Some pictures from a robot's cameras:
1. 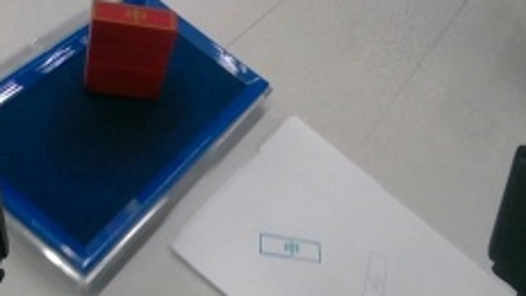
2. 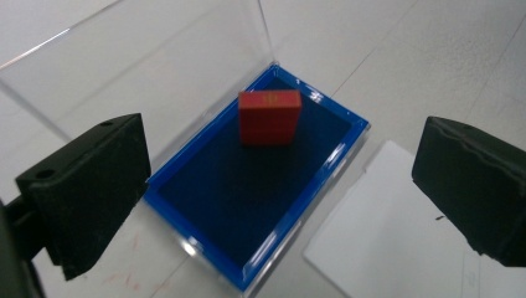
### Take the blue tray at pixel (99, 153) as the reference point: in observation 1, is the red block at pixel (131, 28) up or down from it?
up

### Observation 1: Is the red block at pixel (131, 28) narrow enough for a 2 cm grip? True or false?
false

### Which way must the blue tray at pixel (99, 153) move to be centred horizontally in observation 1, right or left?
right

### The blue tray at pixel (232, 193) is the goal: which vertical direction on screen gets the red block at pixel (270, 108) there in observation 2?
down

